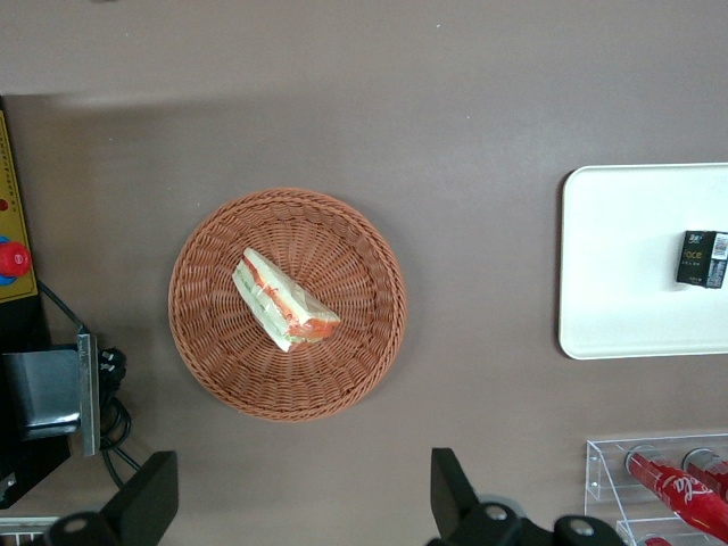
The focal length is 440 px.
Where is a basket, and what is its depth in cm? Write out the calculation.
Pixel: (324, 245)
Opposite edges: (170, 304), (405, 304)
Span in pixels = 405 − 170 = 235 px
Real span ≈ 28.8 cm
Distance = focal length × real span ÷ span in pixels = 440 × 28.8 ÷ 235 = 53.9 cm
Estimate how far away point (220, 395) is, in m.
0.555
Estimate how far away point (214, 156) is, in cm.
56.8
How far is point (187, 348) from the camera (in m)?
0.543
